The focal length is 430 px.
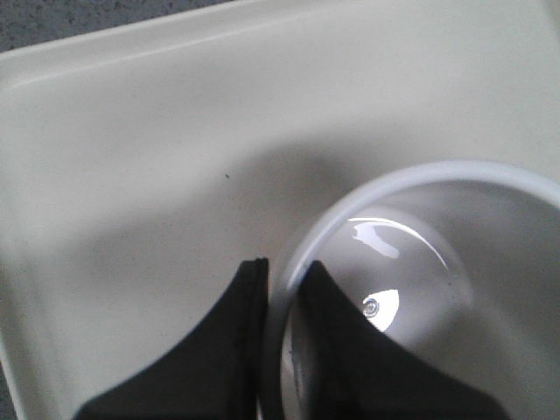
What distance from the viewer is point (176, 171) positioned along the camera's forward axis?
0.617 ft

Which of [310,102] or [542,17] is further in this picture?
[542,17]

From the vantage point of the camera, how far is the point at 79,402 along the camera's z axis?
0.546 ft

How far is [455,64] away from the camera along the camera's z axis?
0.226 meters

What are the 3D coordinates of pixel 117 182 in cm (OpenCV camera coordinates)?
(-6.9, -0.3, 18.3)

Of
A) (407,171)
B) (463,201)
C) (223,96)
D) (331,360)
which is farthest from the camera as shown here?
(223,96)

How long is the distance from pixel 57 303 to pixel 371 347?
14.2cm

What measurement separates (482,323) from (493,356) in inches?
0.46

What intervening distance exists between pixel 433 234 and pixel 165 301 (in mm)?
111

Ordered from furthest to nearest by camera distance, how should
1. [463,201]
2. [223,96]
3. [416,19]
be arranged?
1. [416,19]
2. [223,96]
3. [463,201]

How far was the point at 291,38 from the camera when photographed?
0.209 m

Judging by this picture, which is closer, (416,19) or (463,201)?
(463,201)

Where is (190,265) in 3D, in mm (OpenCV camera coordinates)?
(-39, 32, 183)

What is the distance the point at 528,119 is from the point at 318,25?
122 mm

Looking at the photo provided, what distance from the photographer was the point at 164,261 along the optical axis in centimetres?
18.1

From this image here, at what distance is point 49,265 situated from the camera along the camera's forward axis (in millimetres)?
172

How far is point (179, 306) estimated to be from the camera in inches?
7.07

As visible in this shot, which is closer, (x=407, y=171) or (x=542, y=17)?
(x=407, y=171)

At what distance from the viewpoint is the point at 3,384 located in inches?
6.40

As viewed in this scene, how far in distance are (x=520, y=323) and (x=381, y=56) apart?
0.136 meters

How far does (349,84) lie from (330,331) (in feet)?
0.508

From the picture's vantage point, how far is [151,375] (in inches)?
2.58

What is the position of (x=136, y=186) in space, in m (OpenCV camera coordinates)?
(-0.061, -0.002, 0.184)
